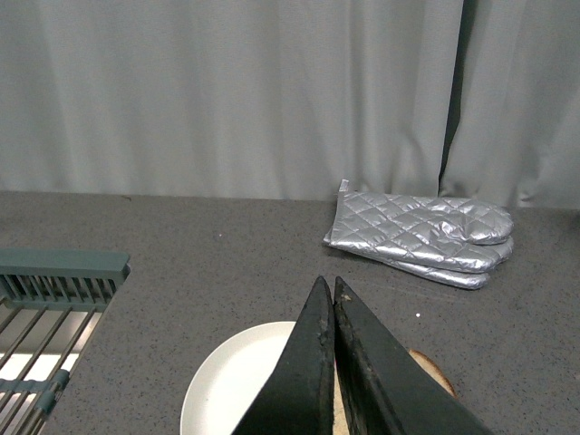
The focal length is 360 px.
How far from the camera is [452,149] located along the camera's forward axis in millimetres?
552

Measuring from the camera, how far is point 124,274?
0.477 metres

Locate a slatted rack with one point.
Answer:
[54,272]

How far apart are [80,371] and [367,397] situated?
39.3 centimetres

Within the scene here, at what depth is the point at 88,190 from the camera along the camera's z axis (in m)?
0.627

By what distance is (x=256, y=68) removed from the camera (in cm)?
50.6

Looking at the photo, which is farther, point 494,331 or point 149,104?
point 149,104

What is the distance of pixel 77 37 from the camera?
49.1 cm

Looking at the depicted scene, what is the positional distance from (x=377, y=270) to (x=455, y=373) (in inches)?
6.54

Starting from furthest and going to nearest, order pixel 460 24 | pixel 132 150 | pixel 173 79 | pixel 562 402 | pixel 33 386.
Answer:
1. pixel 132 150
2. pixel 173 79
3. pixel 460 24
4. pixel 33 386
5. pixel 562 402

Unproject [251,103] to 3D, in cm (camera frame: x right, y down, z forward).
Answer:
(-5.6, -17.6, 53.4)

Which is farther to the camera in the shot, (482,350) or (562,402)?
(482,350)

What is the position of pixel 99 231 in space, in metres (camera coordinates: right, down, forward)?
(-0.296, 0.014, 0.560)

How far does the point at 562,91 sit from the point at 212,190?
0.547 meters

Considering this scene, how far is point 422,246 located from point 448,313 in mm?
87

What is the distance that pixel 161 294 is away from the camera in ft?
1.476

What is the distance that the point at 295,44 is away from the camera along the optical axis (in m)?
0.487

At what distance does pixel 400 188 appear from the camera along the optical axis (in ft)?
1.952
